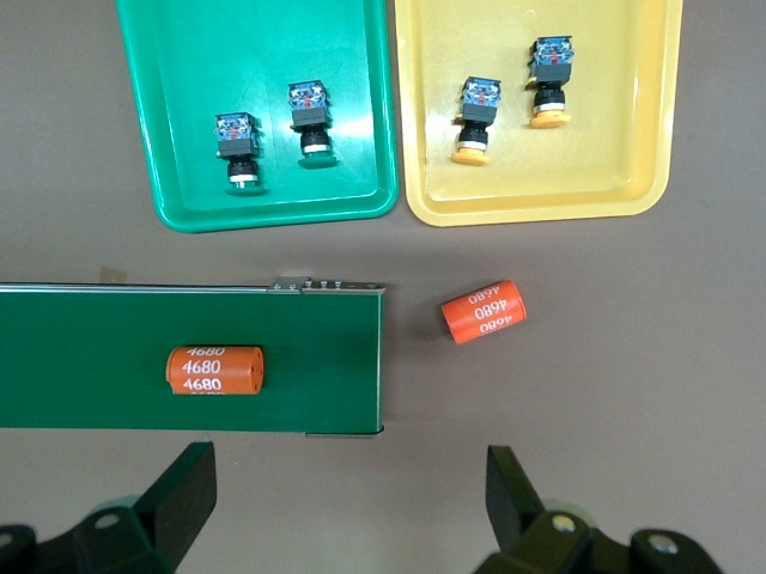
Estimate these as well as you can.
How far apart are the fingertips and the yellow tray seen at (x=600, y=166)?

441 mm

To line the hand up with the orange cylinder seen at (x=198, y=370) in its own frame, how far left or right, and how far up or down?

166 mm to the left and 50 mm down

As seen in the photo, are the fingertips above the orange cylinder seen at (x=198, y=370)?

no

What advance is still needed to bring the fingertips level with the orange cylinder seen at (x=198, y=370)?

275 mm

